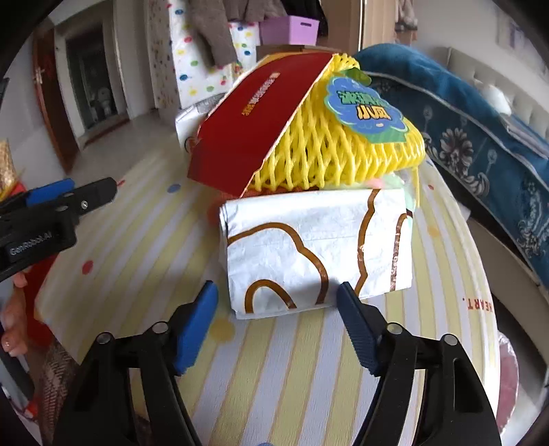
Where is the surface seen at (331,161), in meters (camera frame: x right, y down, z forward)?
(0.033, -0.043, 0.119)

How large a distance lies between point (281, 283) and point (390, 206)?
0.083 metres

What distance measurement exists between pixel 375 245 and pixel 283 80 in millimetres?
136

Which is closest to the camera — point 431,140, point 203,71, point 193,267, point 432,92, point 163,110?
point 193,267

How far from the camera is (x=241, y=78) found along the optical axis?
0.151m

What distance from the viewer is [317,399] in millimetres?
82

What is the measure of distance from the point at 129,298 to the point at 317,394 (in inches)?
5.22

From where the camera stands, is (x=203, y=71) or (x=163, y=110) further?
(x=163, y=110)

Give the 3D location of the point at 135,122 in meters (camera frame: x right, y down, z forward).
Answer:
(-1.682, -1.306, 1.839)

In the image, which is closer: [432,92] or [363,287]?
[363,287]

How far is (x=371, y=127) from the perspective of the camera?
0.366 ft

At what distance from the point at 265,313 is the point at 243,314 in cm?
1.2

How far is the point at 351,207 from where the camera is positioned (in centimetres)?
12.1

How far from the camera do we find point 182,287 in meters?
0.125

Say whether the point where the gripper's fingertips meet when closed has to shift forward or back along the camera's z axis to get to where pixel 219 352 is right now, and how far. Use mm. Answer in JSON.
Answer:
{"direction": "back", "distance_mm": 30}

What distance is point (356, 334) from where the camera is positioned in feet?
0.272

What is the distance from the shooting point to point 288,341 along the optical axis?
105 millimetres

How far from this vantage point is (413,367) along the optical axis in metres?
0.048

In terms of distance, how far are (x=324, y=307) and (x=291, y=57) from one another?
205 mm

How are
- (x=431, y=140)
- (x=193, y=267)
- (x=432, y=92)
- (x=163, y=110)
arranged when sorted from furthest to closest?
1. (x=163, y=110)
2. (x=431, y=140)
3. (x=432, y=92)
4. (x=193, y=267)

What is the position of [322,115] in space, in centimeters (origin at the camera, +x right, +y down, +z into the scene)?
(2.8, -7.4, 11.7)

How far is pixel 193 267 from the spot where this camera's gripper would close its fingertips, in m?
0.060

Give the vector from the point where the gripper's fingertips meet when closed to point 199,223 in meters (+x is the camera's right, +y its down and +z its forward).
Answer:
(-0.064, -0.045, 0.034)

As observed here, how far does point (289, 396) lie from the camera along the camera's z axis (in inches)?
3.31

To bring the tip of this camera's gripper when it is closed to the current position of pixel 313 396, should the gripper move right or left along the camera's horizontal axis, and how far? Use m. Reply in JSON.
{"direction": "right", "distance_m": 0.017}

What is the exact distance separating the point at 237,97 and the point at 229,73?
4.650ft
